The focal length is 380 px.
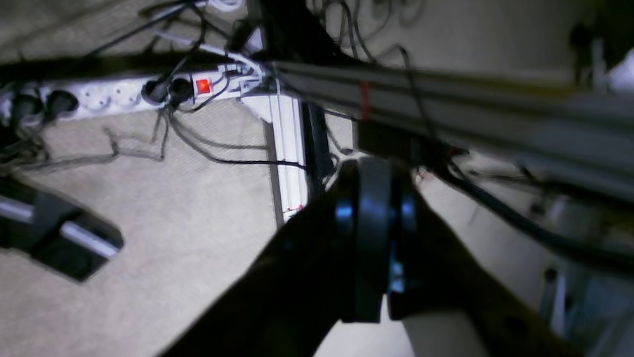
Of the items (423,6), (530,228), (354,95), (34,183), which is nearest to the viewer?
(530,228)

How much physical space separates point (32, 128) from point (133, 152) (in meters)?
0.163

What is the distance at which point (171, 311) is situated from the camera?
0.887 meters

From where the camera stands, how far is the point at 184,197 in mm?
831

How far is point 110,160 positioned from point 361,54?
0.586 metres

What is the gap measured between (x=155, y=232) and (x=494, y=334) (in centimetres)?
85.1

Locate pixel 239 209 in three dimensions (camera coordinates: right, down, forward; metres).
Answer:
(-0.170, 0.073, 0.890)

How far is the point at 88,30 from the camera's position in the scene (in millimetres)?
686

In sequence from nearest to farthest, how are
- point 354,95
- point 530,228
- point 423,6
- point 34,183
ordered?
point 530,228, point 354,95, point 34,183, point 423,6

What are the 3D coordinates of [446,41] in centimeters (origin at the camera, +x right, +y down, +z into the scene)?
(36.2, -37.7, 104.9)

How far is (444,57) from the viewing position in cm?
106.0

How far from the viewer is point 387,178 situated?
0.329 feet

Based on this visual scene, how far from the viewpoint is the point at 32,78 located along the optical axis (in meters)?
0.611

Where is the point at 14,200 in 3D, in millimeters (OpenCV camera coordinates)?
(-481, 38, 674)

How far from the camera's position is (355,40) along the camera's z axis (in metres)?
0.919

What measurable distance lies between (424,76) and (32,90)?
21.25 inches

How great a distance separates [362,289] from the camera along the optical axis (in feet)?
0.322

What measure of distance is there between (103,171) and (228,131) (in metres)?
0.236

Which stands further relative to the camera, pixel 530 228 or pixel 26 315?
pixel 26 315

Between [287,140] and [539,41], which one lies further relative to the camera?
[539,41]

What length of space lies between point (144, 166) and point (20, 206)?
0.643 feet

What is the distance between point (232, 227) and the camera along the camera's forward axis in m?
0.893

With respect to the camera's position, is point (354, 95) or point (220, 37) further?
point (220, 37)
